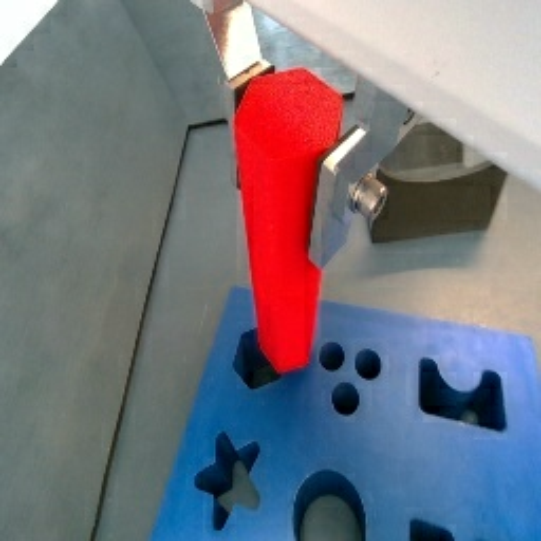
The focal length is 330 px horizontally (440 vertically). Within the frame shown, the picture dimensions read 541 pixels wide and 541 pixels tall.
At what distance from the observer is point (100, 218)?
36.4cm

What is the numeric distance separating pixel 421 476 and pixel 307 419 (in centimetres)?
7.4

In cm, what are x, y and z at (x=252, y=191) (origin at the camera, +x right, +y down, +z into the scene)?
(-0.5, -2.5, 13.5)

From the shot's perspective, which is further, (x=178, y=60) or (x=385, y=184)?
(x=178, y=60)

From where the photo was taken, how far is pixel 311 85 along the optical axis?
130 millimetres

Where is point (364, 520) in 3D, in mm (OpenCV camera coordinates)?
(61, 114, 200)

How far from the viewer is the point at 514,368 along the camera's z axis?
219 millimetres

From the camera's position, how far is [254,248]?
15.7 centimetres

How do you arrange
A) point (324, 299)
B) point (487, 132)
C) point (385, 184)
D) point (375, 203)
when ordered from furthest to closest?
point (324, 299), point (385, 184), point (375, 203), point (487, 132)

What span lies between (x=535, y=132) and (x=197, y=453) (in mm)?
225

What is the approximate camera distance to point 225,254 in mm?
389

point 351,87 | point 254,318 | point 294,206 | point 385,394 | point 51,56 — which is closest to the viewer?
point 294,206

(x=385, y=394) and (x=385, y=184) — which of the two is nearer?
(x=385, y=394)

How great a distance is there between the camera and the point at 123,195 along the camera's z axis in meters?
0.397

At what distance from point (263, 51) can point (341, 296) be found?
335 mm

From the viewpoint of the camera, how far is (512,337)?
0.230 metres

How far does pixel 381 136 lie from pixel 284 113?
1.39 inches

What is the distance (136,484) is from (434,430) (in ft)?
0.767

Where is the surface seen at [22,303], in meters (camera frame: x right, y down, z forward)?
(-0.209, 0.020, 0.283)

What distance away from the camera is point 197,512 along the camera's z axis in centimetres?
21.1

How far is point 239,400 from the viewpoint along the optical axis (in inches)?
9.58

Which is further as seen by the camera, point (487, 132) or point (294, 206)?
point (294, 206)

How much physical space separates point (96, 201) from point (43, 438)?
0.632ft
